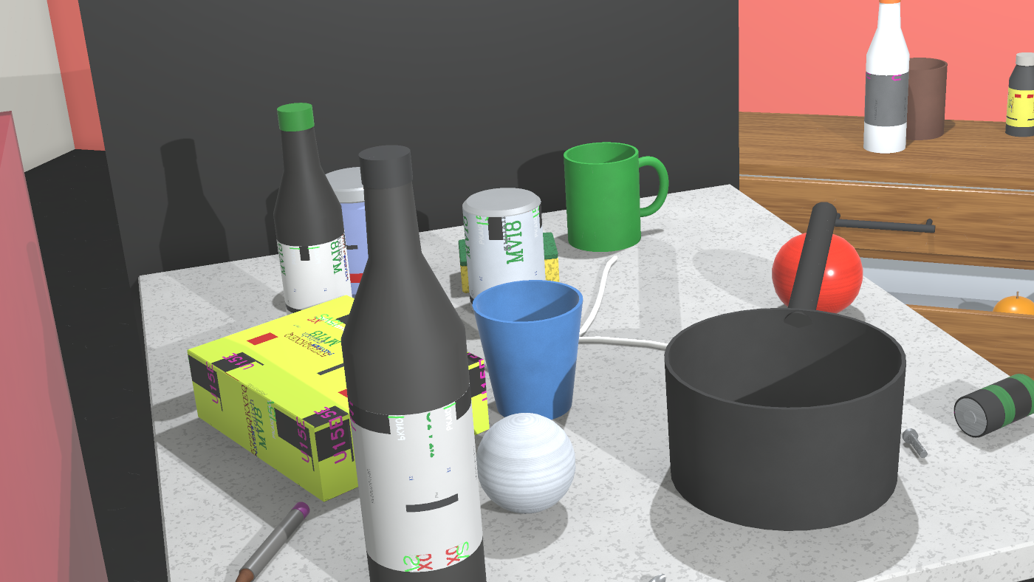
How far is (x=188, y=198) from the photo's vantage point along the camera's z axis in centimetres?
149.1

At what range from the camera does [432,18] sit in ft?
4.907

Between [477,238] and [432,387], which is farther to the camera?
[477,238]

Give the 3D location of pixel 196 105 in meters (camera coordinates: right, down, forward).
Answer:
(-0.332, -0.192, 1.460)

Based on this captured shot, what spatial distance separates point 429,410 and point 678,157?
33.91 inches

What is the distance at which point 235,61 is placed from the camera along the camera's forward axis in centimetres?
145.5

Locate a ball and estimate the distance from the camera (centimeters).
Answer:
(525,463), 96.9 centimeters

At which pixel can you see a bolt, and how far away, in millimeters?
(912, 439), 1057 millimeters

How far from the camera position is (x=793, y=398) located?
110.5cm

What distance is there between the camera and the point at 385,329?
0.823 m

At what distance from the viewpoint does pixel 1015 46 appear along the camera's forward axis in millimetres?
3396

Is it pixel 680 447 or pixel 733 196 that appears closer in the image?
pixel 680 447

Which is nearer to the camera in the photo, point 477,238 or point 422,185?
point 477,238

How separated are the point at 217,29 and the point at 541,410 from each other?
576mm

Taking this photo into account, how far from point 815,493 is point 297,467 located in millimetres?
383

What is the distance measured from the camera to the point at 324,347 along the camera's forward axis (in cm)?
114.7

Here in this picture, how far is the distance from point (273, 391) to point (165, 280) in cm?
46.1

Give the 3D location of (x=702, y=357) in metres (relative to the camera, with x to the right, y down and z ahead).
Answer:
(0.142, 0.051, 1.077)

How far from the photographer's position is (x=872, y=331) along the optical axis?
1.040 m
